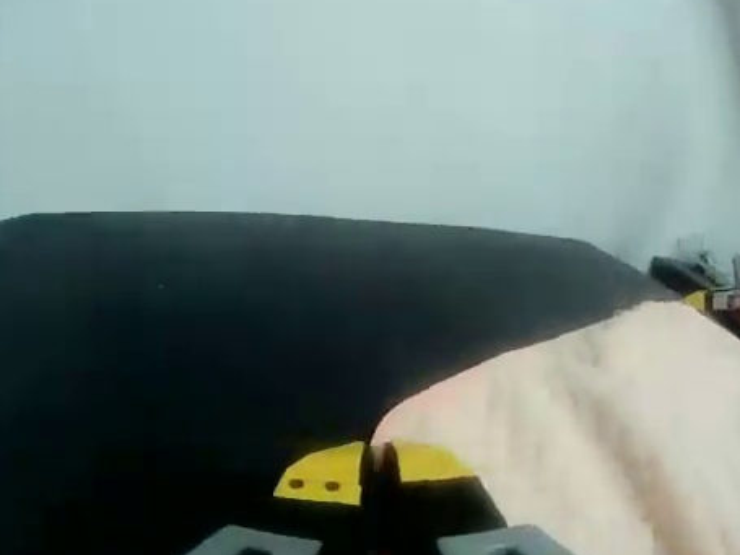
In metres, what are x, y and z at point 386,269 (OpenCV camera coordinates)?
(0.014, -0.007, 0.297)

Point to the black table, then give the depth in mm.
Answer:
(150,339), 151 mm

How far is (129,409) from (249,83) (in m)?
0.33

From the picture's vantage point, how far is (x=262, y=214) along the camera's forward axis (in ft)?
1.24

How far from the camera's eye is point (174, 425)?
0.11 metres

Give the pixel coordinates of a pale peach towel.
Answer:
(638, 453)

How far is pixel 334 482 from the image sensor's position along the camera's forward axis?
0.279 ft

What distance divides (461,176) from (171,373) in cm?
47.0

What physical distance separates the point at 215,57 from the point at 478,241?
402 millimetres

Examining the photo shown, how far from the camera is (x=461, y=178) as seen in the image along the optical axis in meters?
0.50

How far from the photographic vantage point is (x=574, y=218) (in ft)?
2.22

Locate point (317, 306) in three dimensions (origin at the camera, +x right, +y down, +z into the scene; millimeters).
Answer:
(-33, 18, 217)

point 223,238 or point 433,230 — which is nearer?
point 223,238

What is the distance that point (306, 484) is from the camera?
8.3 cm

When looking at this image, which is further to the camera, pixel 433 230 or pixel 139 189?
pixel 433 230

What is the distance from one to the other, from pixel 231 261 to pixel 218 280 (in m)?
0.03

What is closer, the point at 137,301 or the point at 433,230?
the point at 137,301

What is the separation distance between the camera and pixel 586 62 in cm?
47.5

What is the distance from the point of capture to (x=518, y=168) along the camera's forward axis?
1.756 ft
